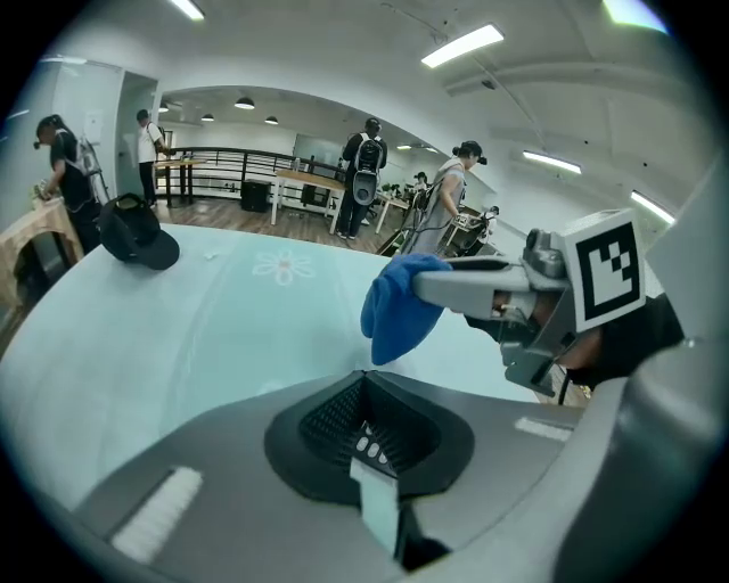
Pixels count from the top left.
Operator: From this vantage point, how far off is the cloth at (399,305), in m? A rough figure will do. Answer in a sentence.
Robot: The cloth at (399,305) lies at roughly 0.17 m from the camera.
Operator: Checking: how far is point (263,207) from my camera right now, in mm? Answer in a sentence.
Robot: The z-distance from the camera to point (263,207) is 2417 mm.
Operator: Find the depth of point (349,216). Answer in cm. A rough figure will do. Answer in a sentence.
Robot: The estimated depth of point (349,216) from the camera is 249 cm.
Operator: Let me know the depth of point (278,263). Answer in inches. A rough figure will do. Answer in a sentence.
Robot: The distance between the lens and point (278,263) is 15 in.
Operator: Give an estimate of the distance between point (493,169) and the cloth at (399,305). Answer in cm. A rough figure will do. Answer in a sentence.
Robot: The cloth at (399,305) lies at a distance from point (493,169) of about 553 cm.
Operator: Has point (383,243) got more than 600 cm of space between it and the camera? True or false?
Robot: false
